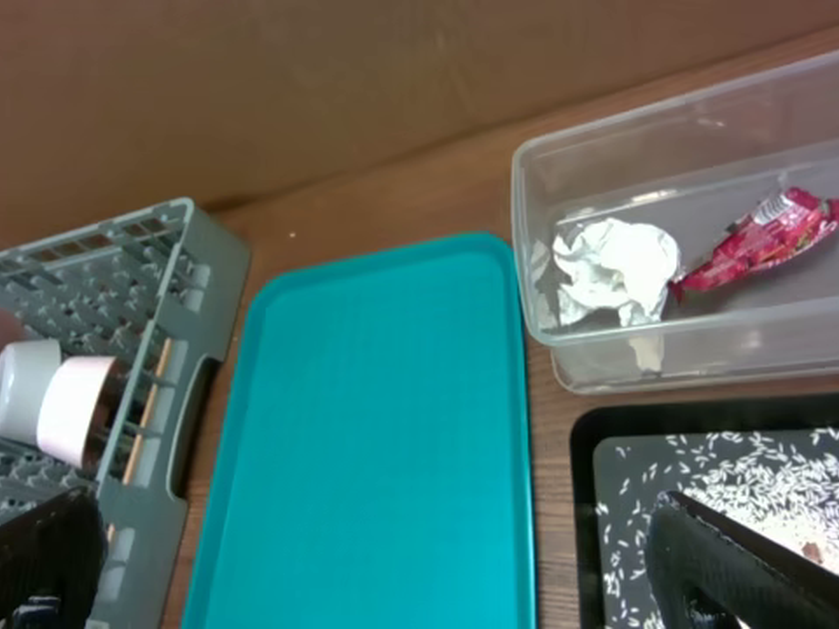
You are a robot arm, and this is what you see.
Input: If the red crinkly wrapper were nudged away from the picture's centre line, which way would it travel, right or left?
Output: Right
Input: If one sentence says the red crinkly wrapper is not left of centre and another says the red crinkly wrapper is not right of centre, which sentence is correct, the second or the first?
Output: The first
